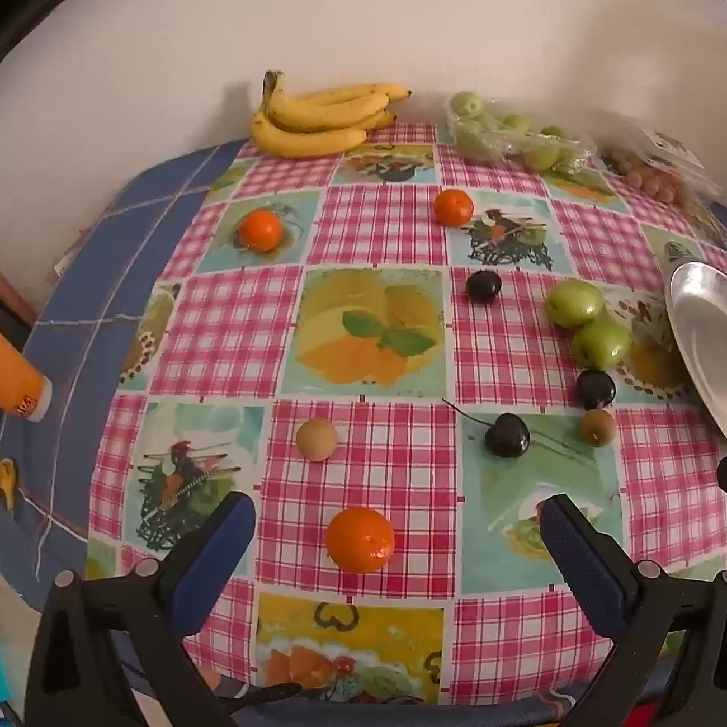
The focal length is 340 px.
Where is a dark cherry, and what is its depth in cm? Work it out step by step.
Location: (508, 438)
Opposite edges: (493, 453), (523, 421)
Size in the image = √((523 - 493)² + (453 - 421)²) = 44 px
Real size ≈ 2.7 cm
Depth = focal length × real size / size in the image = 340 × 2.7 / 44 = 20.9 cm
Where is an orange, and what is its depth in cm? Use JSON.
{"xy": [359, 538], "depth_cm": 16.4}
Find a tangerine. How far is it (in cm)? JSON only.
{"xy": [259, 231], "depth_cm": 26.4}
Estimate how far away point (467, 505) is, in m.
0.20
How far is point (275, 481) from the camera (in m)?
0.21
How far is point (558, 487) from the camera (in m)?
0.20
